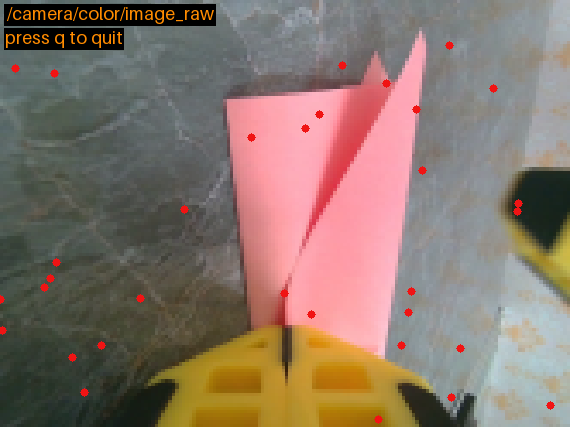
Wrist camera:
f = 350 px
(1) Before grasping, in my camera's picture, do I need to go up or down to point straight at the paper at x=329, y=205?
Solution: Up
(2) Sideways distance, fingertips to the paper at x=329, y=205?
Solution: 1.2 centimeters to the right
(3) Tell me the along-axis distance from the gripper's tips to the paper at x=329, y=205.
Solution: 2.0 centimeters
